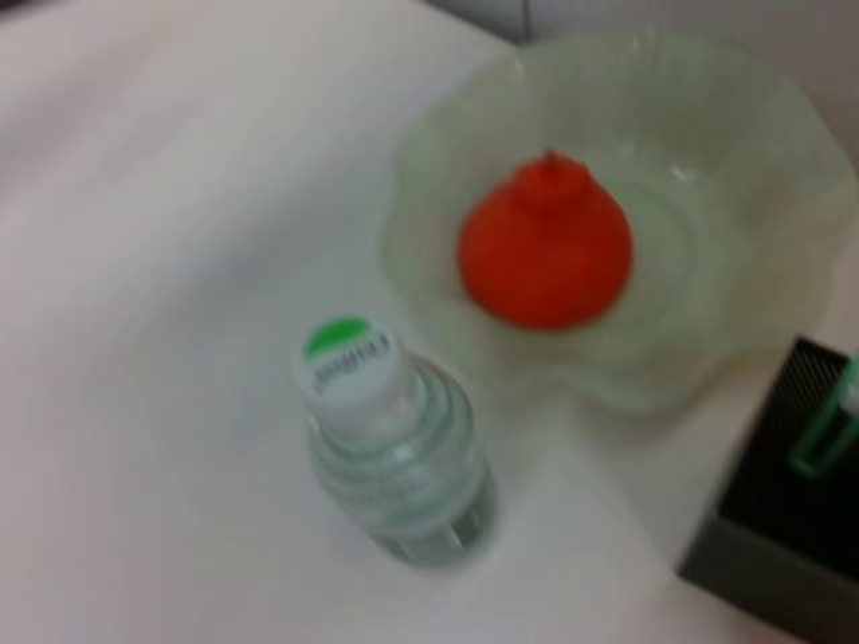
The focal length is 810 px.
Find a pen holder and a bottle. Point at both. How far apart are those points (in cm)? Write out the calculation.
Pen holder: pixel (785, 538), depth: about 24.6 cm
Bottle: pixel (391, 450), depth: about 25.1 cm
Gap across the image: about 12.1 cm
Depth gap = 25.1 - 24.6 = 0.5 cm
Distance = sqrt(gap across the image^2 + depth gap^2) = sqrt(12.1^2 + 0.5^2) = 12.1 cm
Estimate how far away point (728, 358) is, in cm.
38.9
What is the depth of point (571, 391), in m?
0.39
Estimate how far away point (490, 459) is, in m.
0.38
